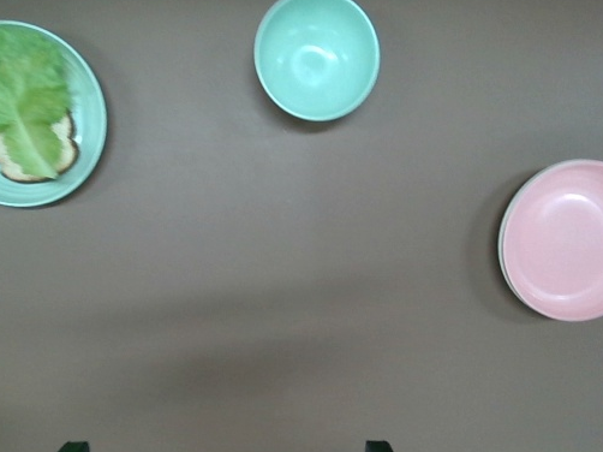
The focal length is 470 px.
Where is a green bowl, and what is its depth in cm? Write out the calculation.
Position in the image: (317, 48)
Opposite edges: (255, 54), (378, 54)
Apparent span = 378 − 255 = 123 px
True span ≈ 13.5 cm
Distance from the camera = focal length × true span ÷ apparent span = 470 × 13.5 ÷ 123 = 51.6 cm
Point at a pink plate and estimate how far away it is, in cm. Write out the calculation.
Position in the image: (568, 245)
Opposite edges: (568, 161), (568, 320)
Apparent span = 320 − 161 = 159 px
True span ≈ 20.0 cm
Distance from the camera = focal length × true span ÷ apparent span = 470 × 20.0 ÷ 159 = 59.1 cm
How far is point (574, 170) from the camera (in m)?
0.57
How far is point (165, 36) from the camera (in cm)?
53.4
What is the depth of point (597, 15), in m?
0.56
